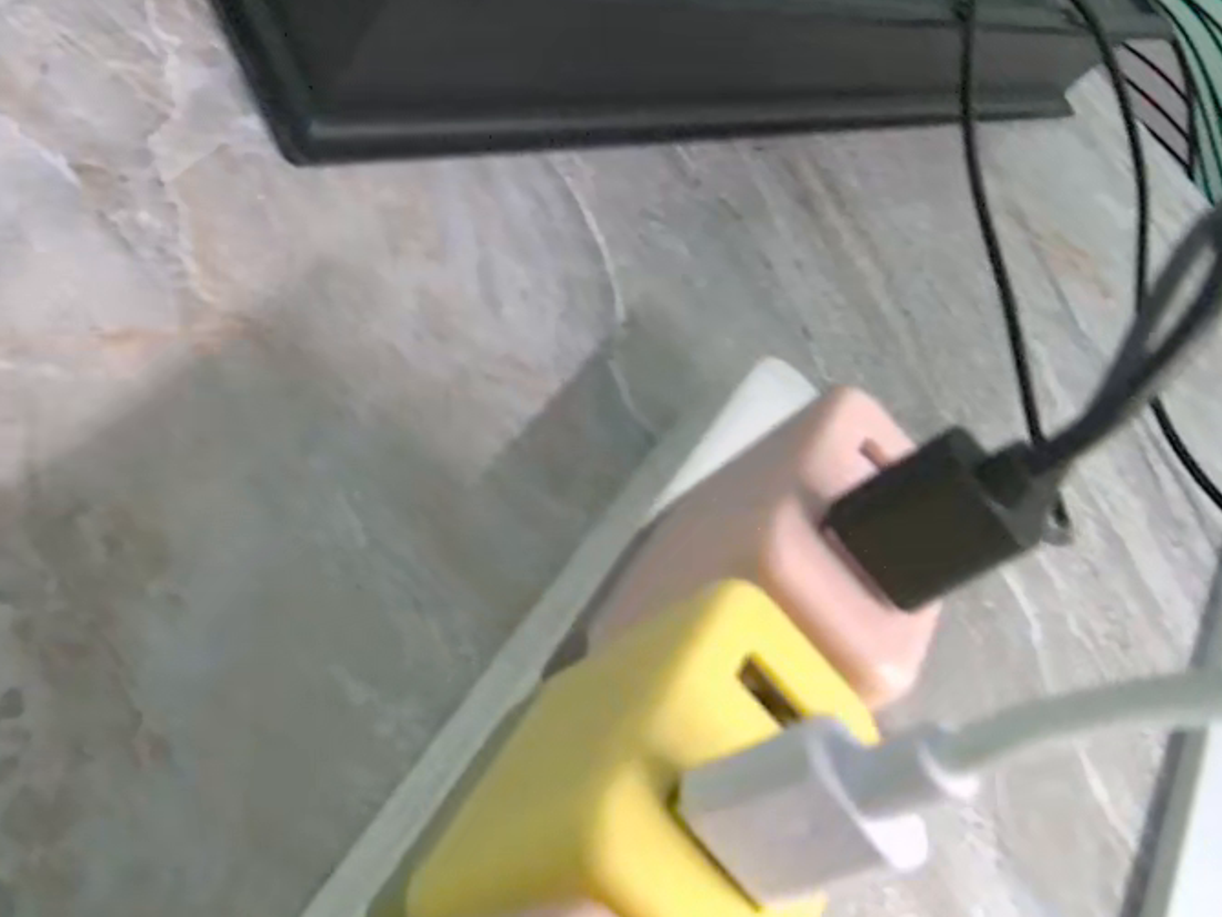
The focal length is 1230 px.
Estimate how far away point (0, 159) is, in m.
0.19
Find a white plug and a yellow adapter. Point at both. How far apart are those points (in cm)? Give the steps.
White plug: pixel (806, 811), depth ≈ 11.4 cm
Yellow adapter: pixel (563, 826), depth ≈ 11.9 cm
Gap across the image ≈ 2.2 cm
Depth gap = 11.9 - 11.4 = 0.5 cm
Total distance = √(gap across the image² + depth gap²) = √(2.2² + 0.5²) = 2.3 cm
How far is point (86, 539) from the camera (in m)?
0.17
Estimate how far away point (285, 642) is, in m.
0.18
